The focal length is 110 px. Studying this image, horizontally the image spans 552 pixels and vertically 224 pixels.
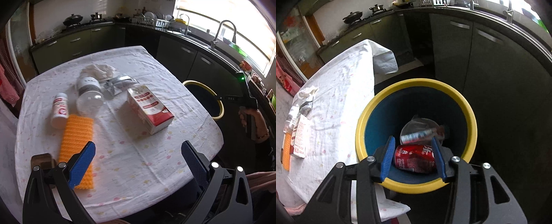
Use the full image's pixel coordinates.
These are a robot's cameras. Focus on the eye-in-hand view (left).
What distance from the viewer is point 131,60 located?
1.356 feet

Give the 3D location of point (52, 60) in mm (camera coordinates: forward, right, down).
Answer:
(956, -1122, -705)

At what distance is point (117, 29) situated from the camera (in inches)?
45.67

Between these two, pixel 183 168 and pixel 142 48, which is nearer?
pixel 183 168

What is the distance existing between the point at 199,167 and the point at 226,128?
0.939 metres

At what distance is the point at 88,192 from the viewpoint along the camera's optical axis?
5.28 inches

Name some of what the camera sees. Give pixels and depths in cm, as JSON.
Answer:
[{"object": "bench", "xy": [138, 69], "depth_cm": 36.8}, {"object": "carton", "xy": [149, 108], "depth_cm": 21.2}]

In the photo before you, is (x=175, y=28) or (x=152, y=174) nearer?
(x=152, y=174)

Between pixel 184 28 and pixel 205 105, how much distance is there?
110.9 centimetres

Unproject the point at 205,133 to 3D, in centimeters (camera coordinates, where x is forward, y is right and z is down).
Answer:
(22.9, 17.9, 5.2)

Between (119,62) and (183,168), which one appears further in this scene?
(119,62)

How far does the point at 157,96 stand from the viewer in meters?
0.288

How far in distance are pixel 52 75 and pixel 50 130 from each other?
268mm

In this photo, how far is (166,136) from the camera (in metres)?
0.217

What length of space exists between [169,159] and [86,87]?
0.732 feet

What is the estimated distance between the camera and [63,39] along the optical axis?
0.850m

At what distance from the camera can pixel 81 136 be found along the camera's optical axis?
0.172 m

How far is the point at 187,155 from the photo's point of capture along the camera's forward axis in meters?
0.092
